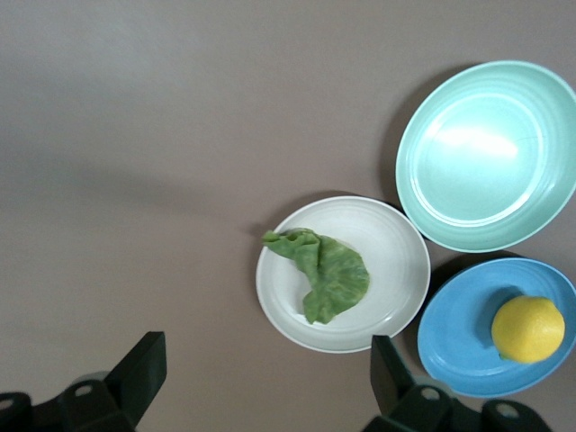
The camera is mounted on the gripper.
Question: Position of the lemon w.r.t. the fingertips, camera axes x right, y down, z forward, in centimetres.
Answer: (27.5, 5.6, 22.0)

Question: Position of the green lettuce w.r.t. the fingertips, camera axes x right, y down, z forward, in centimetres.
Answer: (6.2, -0.3, 24.4)

